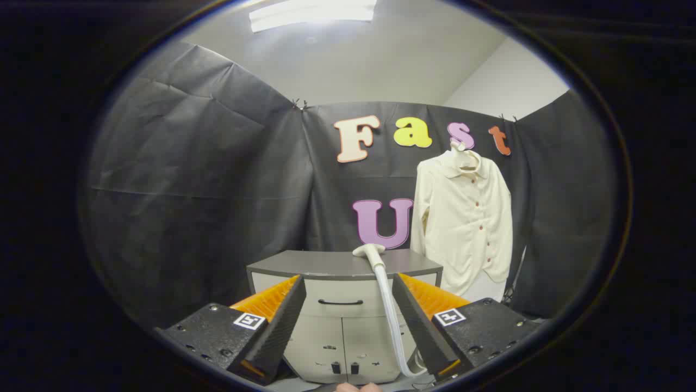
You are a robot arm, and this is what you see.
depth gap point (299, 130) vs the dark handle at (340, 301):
55.6 cm
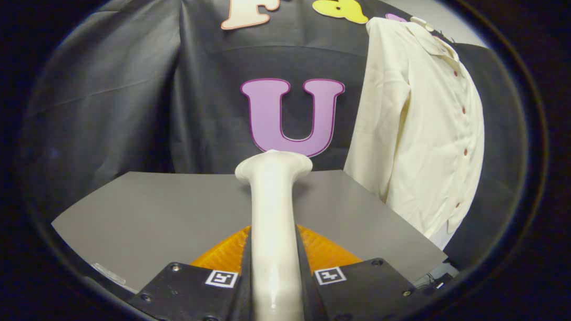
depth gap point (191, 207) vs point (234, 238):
7.2 cm
